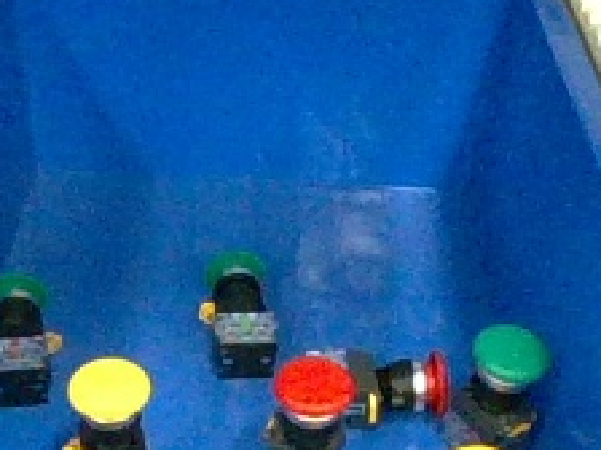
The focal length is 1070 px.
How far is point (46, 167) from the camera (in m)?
0.782
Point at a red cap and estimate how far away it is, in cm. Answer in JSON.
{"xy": [312, 392], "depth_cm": 51.6}
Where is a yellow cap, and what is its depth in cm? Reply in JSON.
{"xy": [105, 395], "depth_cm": 51.8}
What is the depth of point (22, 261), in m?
0.708
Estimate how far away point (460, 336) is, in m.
0.651
